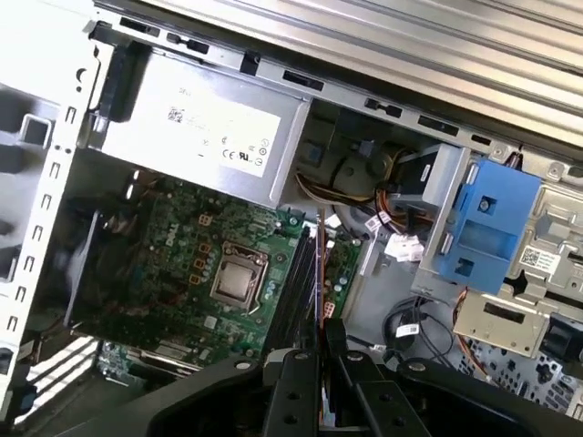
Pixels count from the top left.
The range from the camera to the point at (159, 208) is 39.6 cm.
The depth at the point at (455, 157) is 23.9 cm.
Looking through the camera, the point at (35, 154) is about 40.3 cm away.
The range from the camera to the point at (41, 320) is 26.6 cm.
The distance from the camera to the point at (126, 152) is 25.0 cm.
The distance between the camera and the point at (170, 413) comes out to 8.4 cm.
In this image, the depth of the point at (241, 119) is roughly 24.5 cm.
